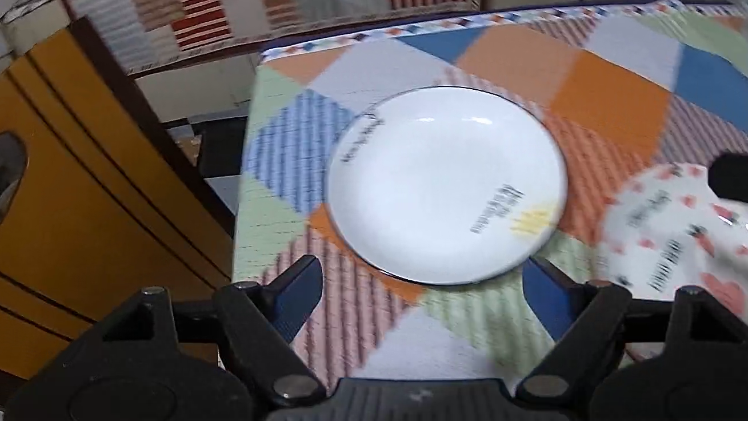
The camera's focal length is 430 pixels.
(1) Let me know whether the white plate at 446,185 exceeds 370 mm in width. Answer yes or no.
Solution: No.
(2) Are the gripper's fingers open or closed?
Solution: The gripper is open.
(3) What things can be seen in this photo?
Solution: Two plates, patchwork cloth, wooden chair or panel, gripper
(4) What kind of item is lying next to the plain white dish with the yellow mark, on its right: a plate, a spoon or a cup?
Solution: Plate
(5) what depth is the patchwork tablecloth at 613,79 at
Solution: 455 mm.
